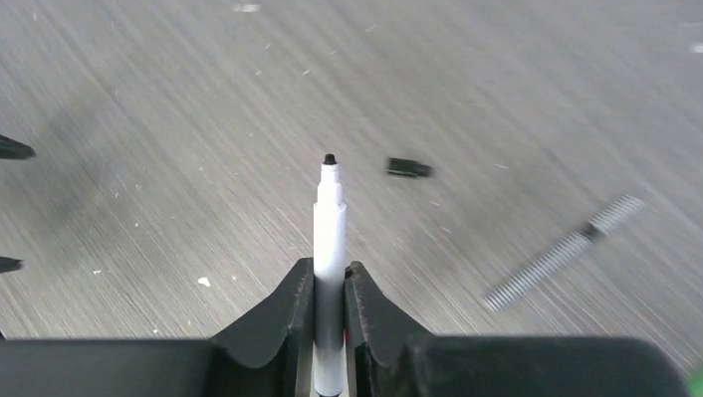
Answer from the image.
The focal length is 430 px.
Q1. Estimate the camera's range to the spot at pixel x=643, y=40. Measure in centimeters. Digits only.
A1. 33.2

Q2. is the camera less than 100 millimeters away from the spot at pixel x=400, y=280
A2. no

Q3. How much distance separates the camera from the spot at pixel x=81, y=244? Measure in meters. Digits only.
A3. 0.382

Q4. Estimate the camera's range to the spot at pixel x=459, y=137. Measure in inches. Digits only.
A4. 13.5

